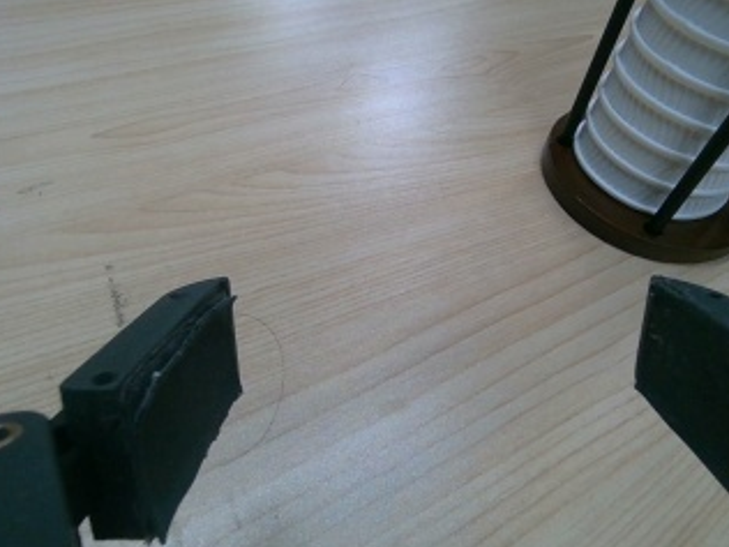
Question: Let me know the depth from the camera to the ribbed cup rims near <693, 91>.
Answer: 180 millimetres

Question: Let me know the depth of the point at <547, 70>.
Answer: 310 millimetres

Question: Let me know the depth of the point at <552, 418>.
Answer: 170 millimetres

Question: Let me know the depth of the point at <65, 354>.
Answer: 168 millimetres

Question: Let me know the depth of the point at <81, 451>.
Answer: 64 millimetres

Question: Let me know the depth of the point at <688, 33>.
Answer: 172 millimetres

